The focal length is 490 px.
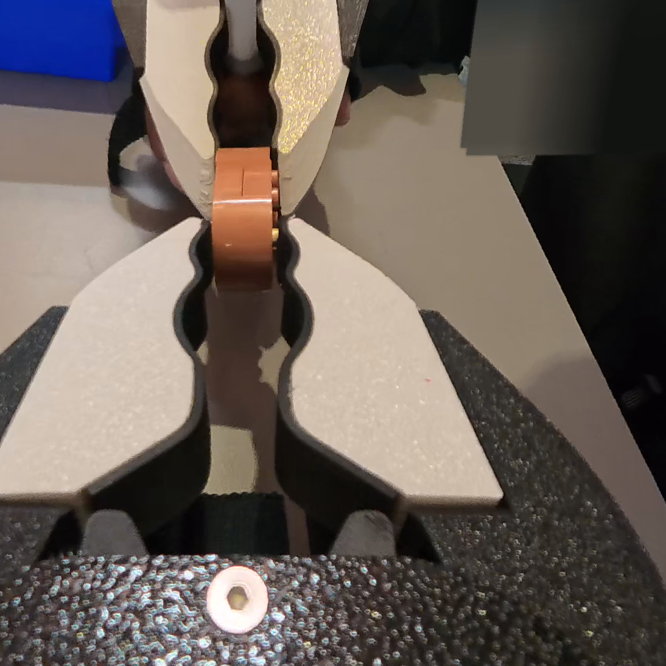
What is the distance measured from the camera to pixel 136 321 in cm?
8.6

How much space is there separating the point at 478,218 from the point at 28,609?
0.28 m

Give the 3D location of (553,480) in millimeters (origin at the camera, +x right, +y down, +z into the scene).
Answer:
(28, 18, 74)

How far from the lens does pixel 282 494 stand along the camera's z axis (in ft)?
0.57

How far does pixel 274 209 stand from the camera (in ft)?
0.44

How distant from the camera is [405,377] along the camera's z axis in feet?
0.28

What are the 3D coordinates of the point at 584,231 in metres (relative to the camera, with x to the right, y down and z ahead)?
(0.132, -0.058, 0.289)

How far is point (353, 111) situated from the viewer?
31.1 centimetres

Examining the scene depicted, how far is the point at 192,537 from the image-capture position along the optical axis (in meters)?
0.16

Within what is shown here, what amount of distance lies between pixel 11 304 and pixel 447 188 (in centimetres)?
23.9

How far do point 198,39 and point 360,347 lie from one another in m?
0.13

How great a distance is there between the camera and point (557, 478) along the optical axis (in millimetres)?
75

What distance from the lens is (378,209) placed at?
0.27 metres

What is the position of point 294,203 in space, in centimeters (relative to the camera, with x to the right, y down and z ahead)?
(-1.3, -4.2, 15.4)

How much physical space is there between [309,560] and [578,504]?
0.04 meters

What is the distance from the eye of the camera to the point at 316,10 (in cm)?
15.7
